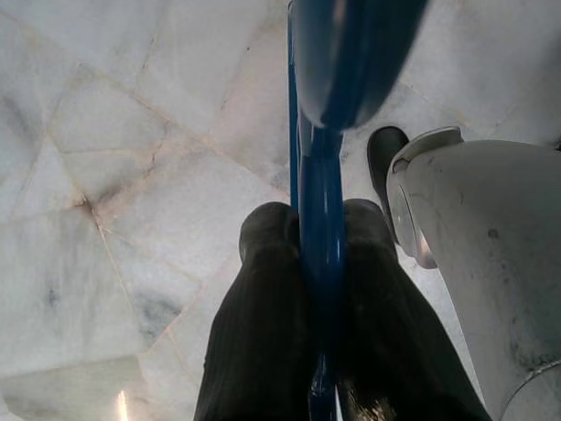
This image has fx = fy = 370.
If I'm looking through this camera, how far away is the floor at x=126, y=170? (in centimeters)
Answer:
Close to 64.7 cm.
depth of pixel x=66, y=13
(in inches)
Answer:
23.0 in or so.
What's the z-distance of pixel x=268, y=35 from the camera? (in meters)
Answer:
Looks like 0.556 m.
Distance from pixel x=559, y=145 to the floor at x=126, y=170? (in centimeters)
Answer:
Roughly 70.7 cm in a straight line.
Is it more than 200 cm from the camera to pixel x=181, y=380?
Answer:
no
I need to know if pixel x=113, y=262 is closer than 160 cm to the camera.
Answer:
yes
